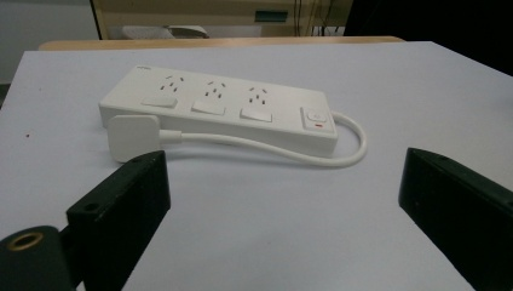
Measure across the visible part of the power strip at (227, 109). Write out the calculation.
Actual span ≈ 21.2 cm
Edge pixels: (108, 93), (335, 125)
Apparent span = √((335 − 108)² + (125 − 93)²) = 229 px
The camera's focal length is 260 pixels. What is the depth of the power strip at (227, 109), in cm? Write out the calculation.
Distance from the camera = focal length × actual span ÷ apparent span = 260 × 21.2 ÷ 229 = 24.1 cm
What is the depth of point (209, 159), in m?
0.228
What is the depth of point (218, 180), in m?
0.211
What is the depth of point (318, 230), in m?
0.187
